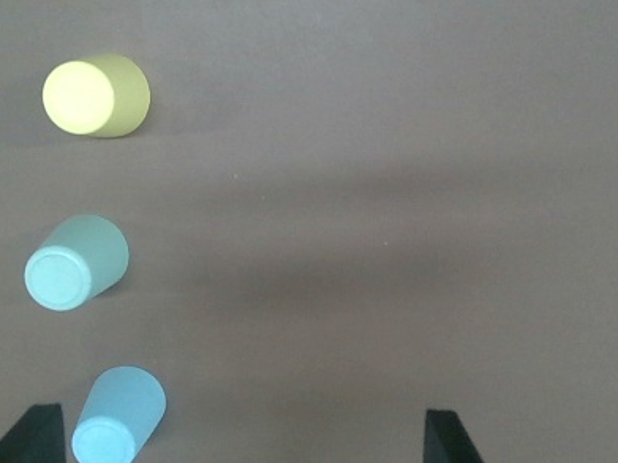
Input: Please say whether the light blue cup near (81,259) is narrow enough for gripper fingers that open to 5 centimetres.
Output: No
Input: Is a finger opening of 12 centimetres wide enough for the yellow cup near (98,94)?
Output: Yes
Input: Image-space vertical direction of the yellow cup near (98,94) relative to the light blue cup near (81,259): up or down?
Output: up
